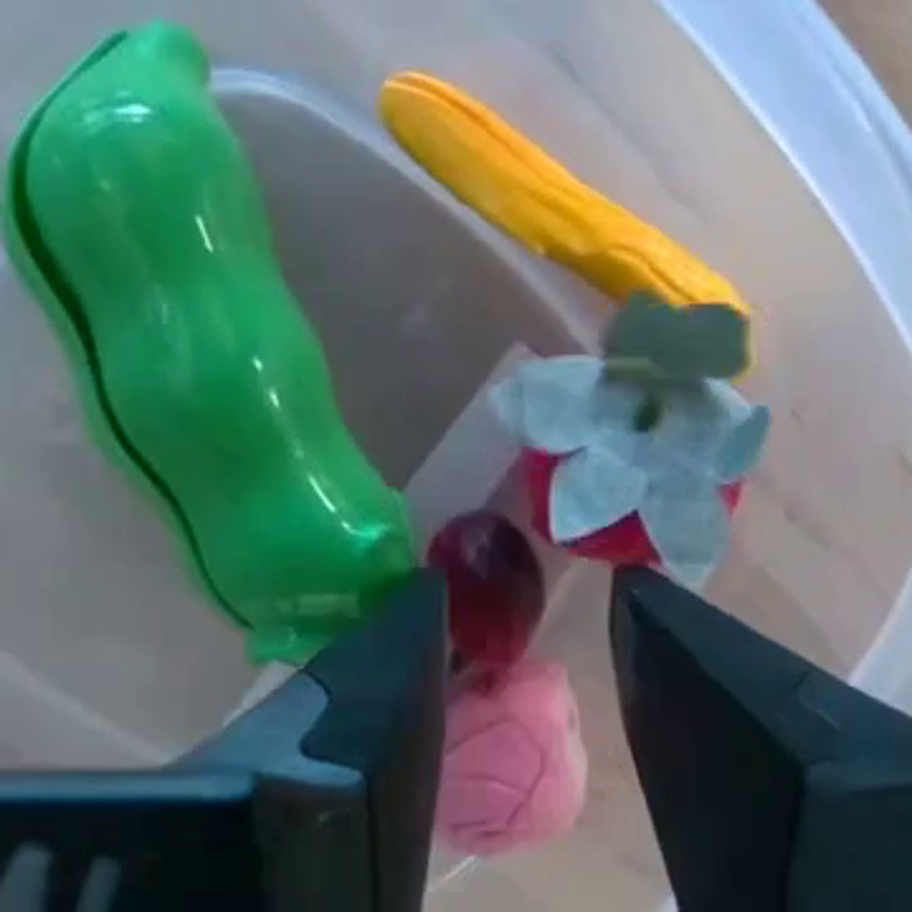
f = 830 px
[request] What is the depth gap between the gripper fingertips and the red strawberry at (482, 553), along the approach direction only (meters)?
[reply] 0.007 meters
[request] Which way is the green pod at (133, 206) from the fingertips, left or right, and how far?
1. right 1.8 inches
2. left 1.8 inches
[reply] 2.
